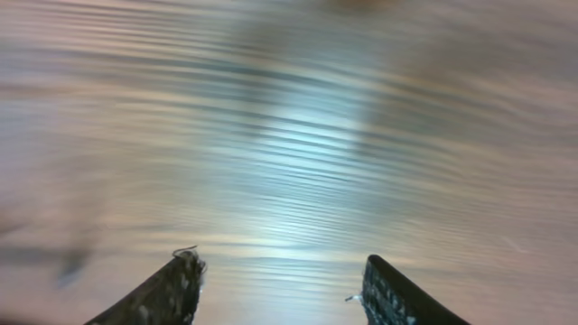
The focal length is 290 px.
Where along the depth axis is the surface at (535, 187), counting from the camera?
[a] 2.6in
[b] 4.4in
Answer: [b]
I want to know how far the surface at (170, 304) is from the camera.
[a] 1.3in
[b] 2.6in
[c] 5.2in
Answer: [b]
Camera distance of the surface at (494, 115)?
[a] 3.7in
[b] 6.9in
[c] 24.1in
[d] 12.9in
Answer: [a]
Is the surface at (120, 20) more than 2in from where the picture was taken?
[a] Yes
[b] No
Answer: [a]
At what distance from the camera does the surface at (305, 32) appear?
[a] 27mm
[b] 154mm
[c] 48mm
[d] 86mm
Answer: [d]
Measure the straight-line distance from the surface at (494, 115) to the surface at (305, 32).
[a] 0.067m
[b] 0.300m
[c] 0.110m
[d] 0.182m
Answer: [a]
